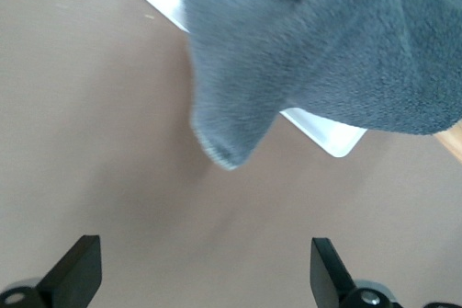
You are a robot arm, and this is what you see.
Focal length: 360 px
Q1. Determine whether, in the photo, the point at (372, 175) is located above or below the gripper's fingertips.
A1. Above.

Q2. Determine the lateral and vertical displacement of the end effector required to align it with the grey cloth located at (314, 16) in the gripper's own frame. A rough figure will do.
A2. 4cm right, 10cm up.

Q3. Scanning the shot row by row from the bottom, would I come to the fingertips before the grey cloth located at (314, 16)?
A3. Yes.

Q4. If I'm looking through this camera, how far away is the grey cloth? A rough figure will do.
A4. 12cm.

